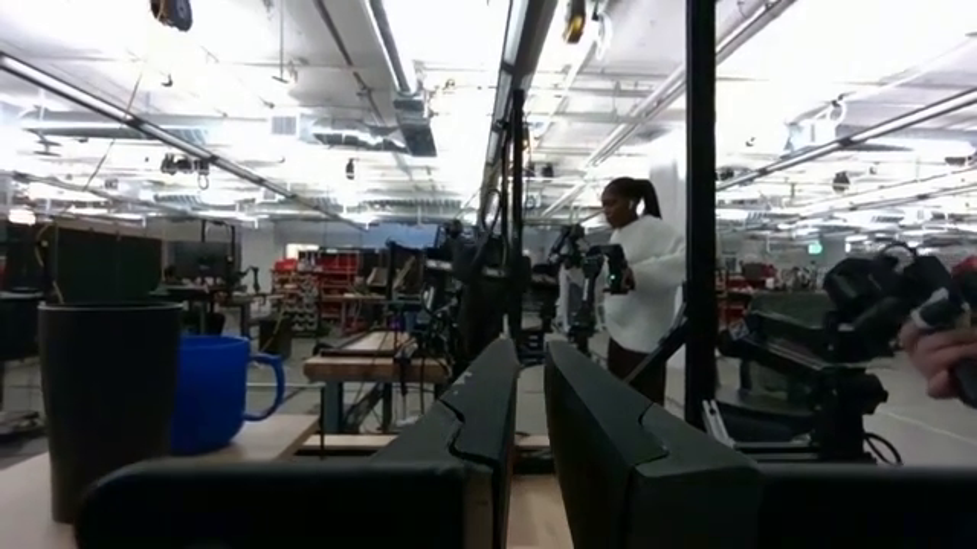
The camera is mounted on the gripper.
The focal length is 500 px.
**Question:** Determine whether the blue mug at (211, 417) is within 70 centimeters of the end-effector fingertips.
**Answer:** yes

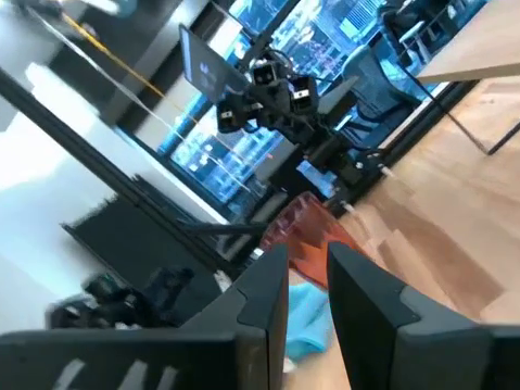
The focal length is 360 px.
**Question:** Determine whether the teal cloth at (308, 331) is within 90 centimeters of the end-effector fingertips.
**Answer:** yes

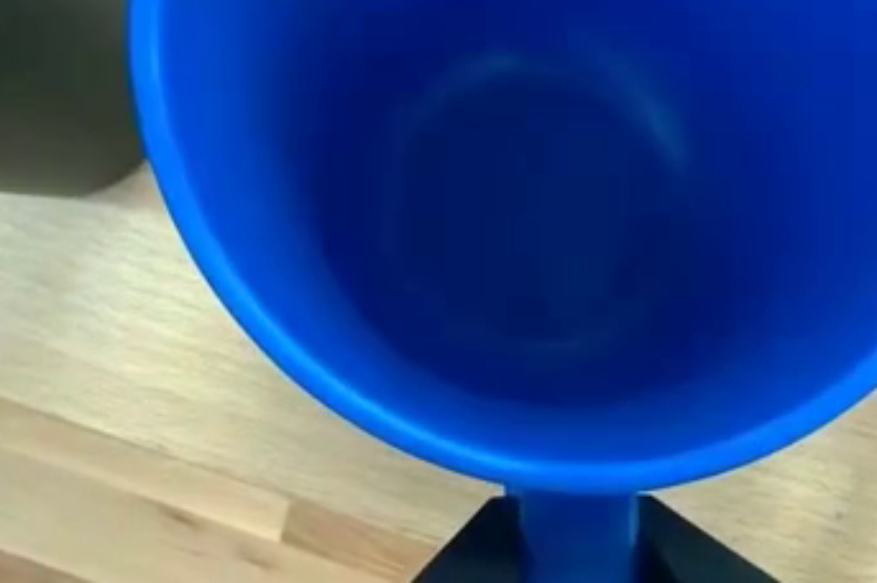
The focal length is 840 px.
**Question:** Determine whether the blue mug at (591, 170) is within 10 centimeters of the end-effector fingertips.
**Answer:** yes

